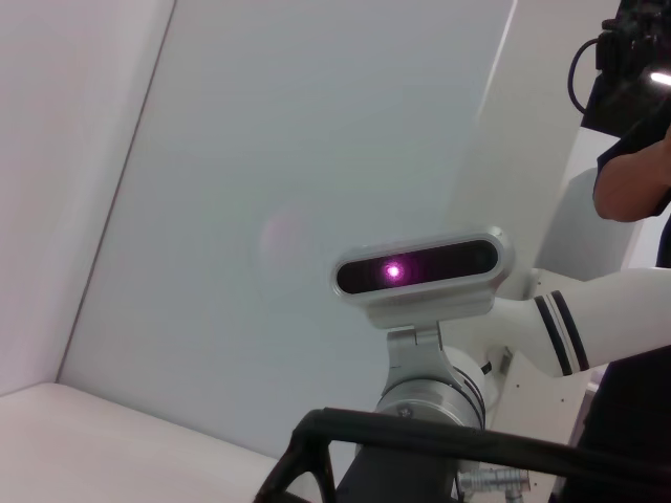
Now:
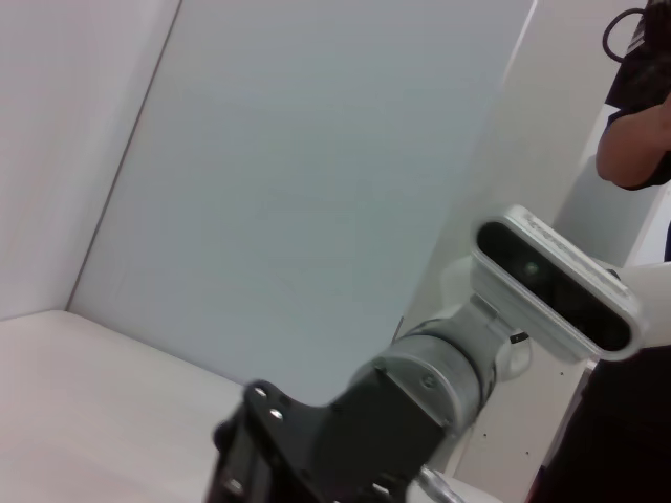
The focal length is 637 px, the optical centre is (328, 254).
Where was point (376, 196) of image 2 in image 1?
[362, 244]
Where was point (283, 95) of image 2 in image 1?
[263, 151]
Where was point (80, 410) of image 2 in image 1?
[74, 490]
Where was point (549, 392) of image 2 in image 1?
[553, 420]
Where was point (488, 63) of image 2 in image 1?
[461, 107]
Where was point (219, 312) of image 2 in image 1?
[212, 372]
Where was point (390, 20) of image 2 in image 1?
[363, 71]
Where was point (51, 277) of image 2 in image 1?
[39, 350]
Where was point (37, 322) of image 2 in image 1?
[26, 397]
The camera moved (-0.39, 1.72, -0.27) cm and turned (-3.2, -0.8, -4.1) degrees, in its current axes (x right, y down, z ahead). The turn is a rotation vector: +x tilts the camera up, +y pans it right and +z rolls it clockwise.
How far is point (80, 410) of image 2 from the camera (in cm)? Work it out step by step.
In image 1: (74, 490)
Lens distortion: small
With the camera's turn undone = (74, 490) rotated by (3.2, 0.8, 4.1) degrees = (74, 431)
Parallax in y = 431 - 410 = 21 px
Pixels from centre = 431 - 254 = 177 px
Depth = (focal length * move down - pixels from centre * move ahead) / parallax = (637 * 1.72 - 177 * (-0.27)) / 21 = (1095.64 - (-47.79)) / 21 = 1143.43 / 21 = 54.4 cm
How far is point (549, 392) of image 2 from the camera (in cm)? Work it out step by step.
In image 1: (553, 420)
Lens distortion: small
With the camera's turn undone = (553, 420) rotated by (3.2, 0.8, 4.1) degrees = (549, 399)
Parallax in y = 399 - 392 = 7 px, too small to triangulate
Depth: about 180.2 cm
